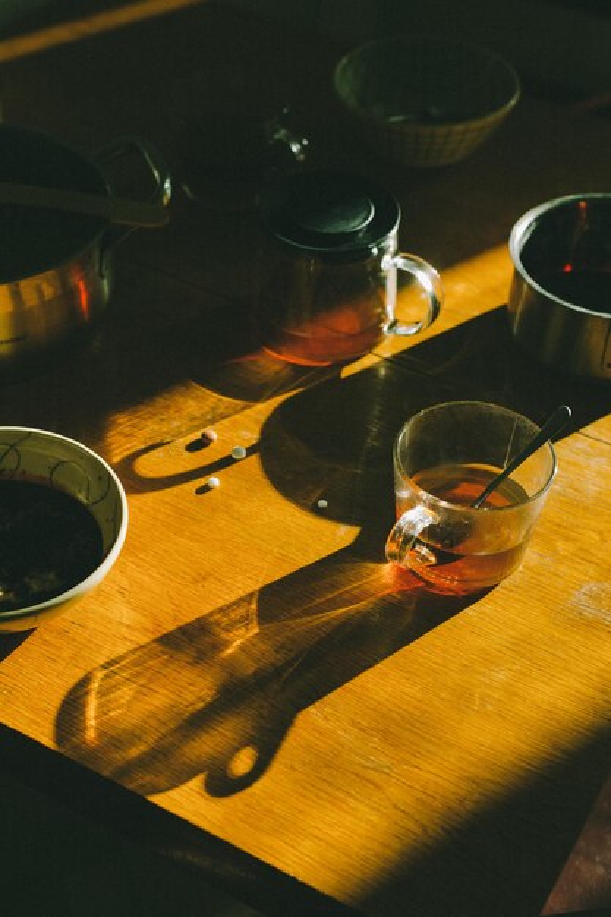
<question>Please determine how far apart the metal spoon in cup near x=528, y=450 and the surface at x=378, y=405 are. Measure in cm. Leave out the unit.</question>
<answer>15.1</answer>
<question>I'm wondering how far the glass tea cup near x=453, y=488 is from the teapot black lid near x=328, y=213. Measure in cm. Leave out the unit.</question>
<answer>20.9</answer>
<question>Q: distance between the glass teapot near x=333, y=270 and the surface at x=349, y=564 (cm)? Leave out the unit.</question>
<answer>20.8</answer>
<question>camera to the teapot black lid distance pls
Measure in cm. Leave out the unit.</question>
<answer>116.6</answer>
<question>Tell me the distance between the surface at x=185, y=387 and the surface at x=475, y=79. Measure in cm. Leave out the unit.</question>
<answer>45.7</answer>
